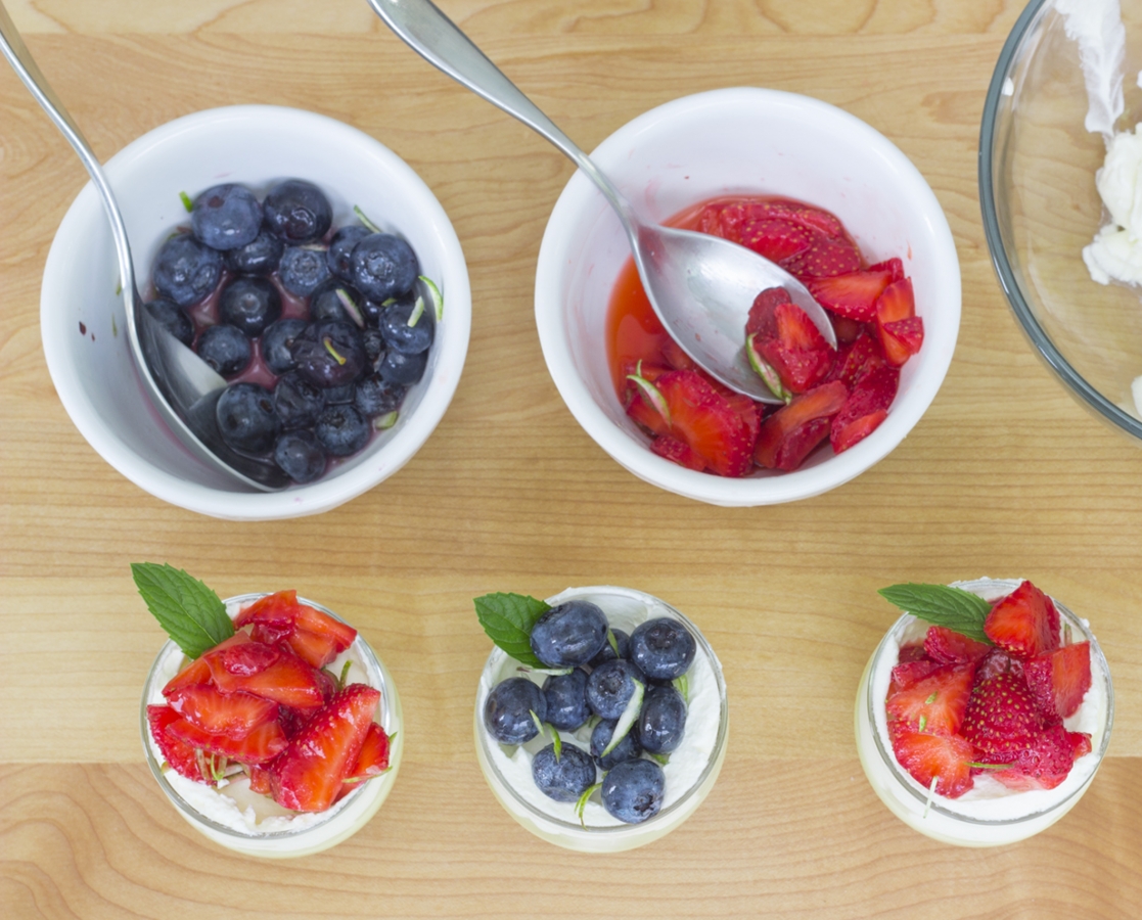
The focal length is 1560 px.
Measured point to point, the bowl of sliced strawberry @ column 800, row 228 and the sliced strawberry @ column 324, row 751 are 17 cm apart.
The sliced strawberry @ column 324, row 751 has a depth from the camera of 35 cm.
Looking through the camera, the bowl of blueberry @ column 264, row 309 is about 38 cm away.
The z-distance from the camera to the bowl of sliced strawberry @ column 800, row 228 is 38 cm.
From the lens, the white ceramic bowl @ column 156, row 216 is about 38 cm away.
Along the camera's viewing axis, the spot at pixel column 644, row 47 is 41 cm out.
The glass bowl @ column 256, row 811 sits 36 cm from the camera.
